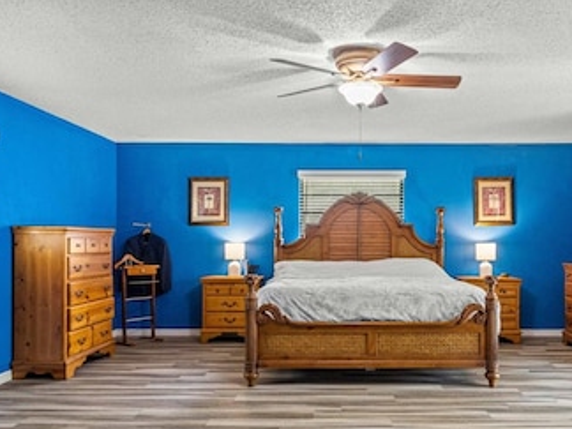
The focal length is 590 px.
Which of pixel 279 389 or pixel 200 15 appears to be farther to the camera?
pixel 279 389

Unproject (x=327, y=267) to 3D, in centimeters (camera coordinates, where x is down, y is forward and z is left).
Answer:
(63, 688, -50)

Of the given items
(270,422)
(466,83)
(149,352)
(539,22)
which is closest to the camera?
(539,22)

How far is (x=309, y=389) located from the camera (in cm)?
492

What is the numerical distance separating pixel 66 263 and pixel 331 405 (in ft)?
9.02

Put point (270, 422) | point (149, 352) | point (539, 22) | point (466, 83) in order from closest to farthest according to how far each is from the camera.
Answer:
point (539, 22)
point (270, 422)
point (466, 83)
point (149, 352)

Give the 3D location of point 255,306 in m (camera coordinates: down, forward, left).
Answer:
(0.81, 5.20, 0.26)

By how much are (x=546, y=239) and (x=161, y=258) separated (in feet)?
16.2

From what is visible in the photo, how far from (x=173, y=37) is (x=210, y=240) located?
4211mm

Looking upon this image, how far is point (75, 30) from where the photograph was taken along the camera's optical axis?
3.77 m

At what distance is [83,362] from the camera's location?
608 cm

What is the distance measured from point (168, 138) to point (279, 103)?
247 centimetres

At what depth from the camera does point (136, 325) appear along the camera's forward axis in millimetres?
7743

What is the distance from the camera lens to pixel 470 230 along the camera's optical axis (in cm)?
742

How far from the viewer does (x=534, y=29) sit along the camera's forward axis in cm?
346

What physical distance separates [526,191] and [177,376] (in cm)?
487

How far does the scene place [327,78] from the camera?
15.1 feet

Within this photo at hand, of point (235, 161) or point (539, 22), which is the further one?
point (235, 161)

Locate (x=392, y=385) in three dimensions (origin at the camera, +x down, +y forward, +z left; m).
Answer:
(1.49, 4.99, -0.94)

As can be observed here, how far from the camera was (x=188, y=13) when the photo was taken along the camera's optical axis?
11.2 ft

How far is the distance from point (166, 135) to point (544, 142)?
4.74 metres

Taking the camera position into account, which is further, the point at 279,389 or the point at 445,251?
the point at 445,251

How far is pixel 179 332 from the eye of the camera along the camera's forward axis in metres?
7.67
